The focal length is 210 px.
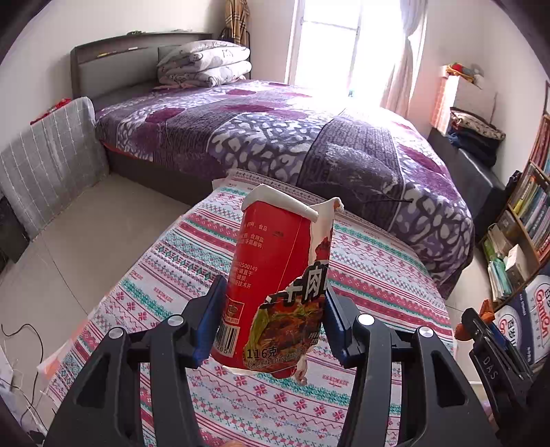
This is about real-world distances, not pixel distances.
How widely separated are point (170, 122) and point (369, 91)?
7.373 feet

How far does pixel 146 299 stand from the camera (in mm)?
277

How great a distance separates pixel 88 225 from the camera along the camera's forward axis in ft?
2.248

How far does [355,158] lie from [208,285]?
0.451m

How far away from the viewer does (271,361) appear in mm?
88

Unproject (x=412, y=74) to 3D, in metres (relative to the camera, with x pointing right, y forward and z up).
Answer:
(1.461, 1.374, 1.579)

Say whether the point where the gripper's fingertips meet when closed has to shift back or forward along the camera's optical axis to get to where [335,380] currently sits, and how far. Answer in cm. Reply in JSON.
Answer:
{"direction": "forward", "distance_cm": 9.3}

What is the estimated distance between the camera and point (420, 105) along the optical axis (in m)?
1.564

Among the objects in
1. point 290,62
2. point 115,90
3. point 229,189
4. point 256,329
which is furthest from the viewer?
point 290,62

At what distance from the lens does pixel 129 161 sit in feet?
2.644

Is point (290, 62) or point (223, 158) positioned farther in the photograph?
point (290, 62)

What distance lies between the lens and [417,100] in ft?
5.100

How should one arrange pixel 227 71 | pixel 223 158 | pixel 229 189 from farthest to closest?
1. pixel 227 71
2. pixel 223 158
3. pixel 229 189

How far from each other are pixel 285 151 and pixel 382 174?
253mm

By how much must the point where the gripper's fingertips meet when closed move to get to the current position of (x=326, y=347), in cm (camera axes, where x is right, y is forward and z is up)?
(7.9, 12.9, -13.4)

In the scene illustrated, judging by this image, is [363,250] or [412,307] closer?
[412,307]

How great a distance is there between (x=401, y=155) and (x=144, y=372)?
0.838 metres

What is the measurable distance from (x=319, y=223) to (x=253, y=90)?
54.56 inches

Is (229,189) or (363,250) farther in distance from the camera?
(229,189)

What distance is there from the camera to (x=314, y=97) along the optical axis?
114.9 cm

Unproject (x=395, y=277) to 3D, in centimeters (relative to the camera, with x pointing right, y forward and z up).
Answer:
(23.8, 34.8, -9.5)

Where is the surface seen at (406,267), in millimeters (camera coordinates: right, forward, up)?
(286, 375, -83)

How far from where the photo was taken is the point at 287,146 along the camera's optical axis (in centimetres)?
51.8

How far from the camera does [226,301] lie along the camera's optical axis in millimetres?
91

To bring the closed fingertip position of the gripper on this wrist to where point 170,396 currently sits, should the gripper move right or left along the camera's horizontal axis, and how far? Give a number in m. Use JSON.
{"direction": "left", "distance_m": 0.027}

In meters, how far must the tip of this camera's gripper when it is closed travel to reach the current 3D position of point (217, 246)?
0.254

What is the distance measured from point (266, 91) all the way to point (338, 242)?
3.809 feet
